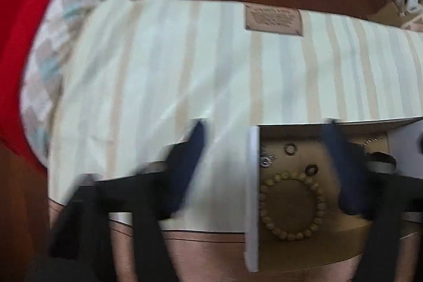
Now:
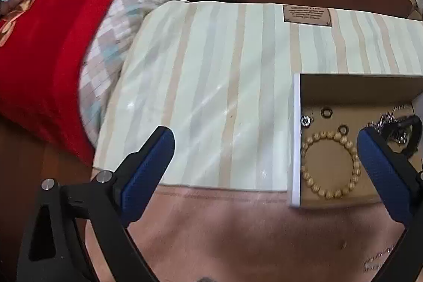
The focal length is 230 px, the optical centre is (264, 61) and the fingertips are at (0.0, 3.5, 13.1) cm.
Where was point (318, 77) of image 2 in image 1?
[279, 124]
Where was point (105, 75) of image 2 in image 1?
[45, 95]
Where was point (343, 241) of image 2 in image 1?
[304, 277]
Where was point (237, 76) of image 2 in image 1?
[186, 101]
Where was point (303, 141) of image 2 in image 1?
[262, 184]
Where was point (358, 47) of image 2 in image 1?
[332, 63]
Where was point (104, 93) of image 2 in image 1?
[46, 117]
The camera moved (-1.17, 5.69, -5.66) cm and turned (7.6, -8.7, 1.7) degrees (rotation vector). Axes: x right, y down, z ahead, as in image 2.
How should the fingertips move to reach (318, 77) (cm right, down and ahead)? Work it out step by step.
Same point in image 1: (279, 124)
Lens distortion: small
With the camera's turn undone = (279, 124) rotated by (-7.6, 8.7, -1.7) degrees = (319, 159)
Parallax in y = 159 - 77 = 82 px
Pixels from centre = 159 - 61 = 98 px
Depth = (focal length * move down - pixels from centre * move ahead) / parallax = (230 * 5.69 - 98 * (-5.66)) / 82 = (1308.7 - (-554.68)) / 82 = 1863.38 / 82 = 22.7 cm
Right of the camera = (x - centre x) * depth / focal length = (318 - 264) * 22.7 / 230 = 5.3 cm
Down from the camera = (y - centre y) * depth / focal length = (77 - 61) * 22.7 / 230 = 1.6 cm
Offset = (right, down, depth) - fingertips = (5.3, 1.6, 22.7) - (0.0, 3.5, 13.1) = (5.3, -1.9, 9.6) cm
Is that point where the fingertips would close? no
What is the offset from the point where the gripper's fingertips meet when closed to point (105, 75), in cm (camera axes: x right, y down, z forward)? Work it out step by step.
Same point in image 1: (45, 95)
Lens distortion: too large to triangulate
Depth by eye ≈ 27.1 cm
Right of the camera ≈ -22.6 cm
Down from the camera ≈ 1.9 cm
Offset = (right, down, depth) - fingertips = (-22.6, 1.9, 27.1) - (0.0, 3.5, 13.1) = (-22.6, -1.6, 14.0) cm
Is that point where the fingertips would close? no
